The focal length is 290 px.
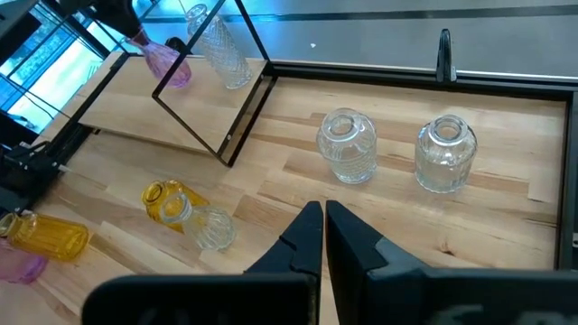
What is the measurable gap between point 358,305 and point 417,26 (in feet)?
6.39

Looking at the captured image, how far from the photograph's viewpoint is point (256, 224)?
16.44 inches

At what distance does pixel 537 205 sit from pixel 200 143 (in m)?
0.45

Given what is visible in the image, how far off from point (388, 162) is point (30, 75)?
11.253ft

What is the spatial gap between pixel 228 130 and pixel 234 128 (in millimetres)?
12

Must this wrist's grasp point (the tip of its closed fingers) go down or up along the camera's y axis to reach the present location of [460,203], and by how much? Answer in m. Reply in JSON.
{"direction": "down", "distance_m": 0.030}

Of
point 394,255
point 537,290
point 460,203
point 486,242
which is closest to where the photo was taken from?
point 537,290

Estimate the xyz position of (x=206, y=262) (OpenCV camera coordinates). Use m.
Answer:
(-0.126, 0.142, 0.413)

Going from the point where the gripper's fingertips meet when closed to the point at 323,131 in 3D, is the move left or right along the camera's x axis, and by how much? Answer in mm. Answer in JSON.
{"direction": "right", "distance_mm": 22}

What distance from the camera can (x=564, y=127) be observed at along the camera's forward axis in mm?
347

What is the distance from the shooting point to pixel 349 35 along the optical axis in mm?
1845

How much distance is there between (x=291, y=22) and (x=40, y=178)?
1918 mm

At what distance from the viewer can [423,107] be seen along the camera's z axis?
0.42 meters

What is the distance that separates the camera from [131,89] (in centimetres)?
62.3

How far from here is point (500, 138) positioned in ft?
1.20

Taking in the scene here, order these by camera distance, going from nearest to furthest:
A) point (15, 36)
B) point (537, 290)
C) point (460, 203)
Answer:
1. point (537, 290)
2. point (460, 203)
3. point (15, 36)

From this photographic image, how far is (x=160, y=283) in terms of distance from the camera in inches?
1.36

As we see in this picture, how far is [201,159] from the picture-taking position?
51.6 cm

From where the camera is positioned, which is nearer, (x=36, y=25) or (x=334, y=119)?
(x=334, y=119)

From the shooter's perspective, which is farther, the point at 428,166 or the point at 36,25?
the point at 36,25

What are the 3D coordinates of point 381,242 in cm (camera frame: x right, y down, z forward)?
(2.1, 1.9, 7.1)

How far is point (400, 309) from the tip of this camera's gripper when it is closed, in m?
0.07

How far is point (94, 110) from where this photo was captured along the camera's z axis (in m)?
0.63

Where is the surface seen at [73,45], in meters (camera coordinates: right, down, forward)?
(-2.167, -1.142, 2.829)

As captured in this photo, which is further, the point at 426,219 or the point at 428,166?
the point at 426,219

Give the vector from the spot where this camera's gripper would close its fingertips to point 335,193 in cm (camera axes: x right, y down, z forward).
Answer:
(4.5, 2.4, 29.3)

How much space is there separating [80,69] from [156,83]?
9.186ft
